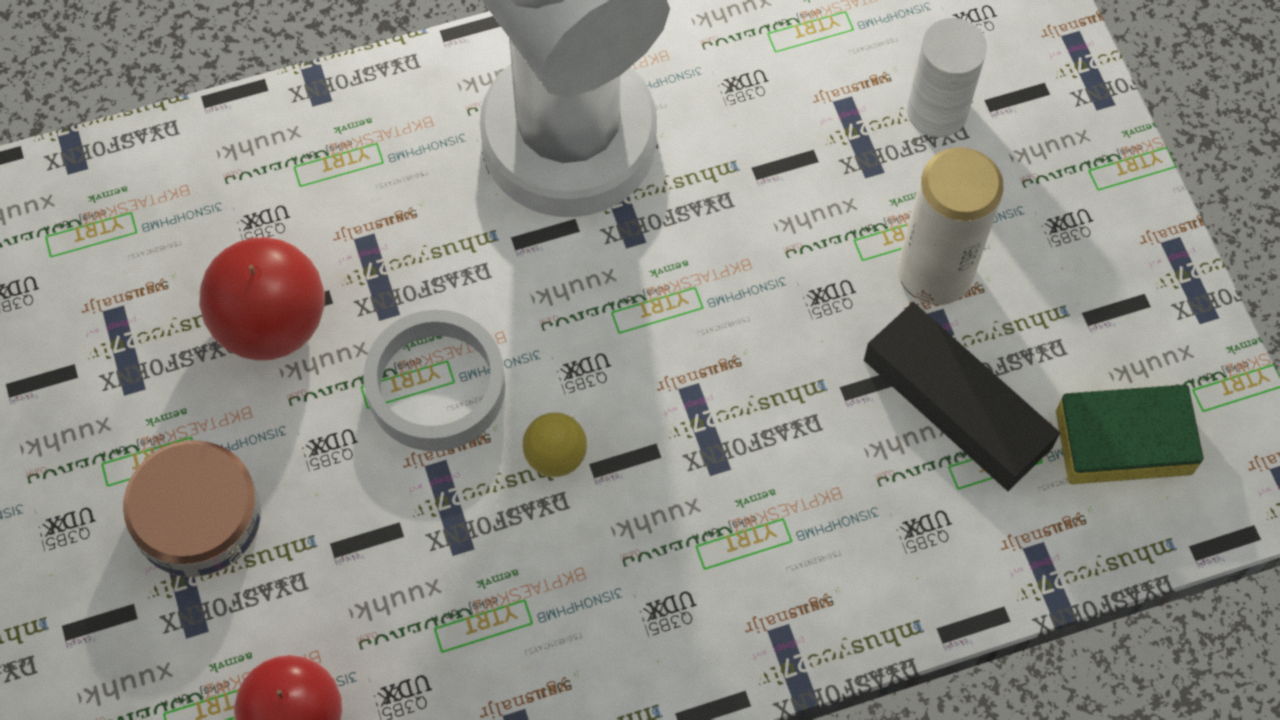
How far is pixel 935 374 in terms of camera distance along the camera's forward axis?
1.422m

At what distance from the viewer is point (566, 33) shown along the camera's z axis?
50.62 inches

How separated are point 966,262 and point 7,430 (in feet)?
2.135

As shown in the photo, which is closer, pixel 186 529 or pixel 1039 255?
pixel 186 529

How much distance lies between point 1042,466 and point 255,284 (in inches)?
21.07

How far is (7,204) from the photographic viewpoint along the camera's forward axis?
59.05 inches

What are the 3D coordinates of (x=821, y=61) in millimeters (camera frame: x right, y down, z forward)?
(132, -217, 1553)

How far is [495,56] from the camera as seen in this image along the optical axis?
1.553 m

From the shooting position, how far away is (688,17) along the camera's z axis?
156.7 cm

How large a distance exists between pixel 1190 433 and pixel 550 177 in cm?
46.4

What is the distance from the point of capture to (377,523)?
1407 millimetres

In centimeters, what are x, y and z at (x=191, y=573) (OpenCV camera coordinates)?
(-29.0, 13.8, 138.0)

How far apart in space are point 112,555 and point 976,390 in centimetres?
57.9

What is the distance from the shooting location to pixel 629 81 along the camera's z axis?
1504mm

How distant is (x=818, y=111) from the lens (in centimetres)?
153.6

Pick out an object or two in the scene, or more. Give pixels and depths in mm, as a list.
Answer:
- can (192, 508): 1373 mm
- sponge (1129, 434): 1406 mm

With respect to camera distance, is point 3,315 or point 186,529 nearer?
point 186,529
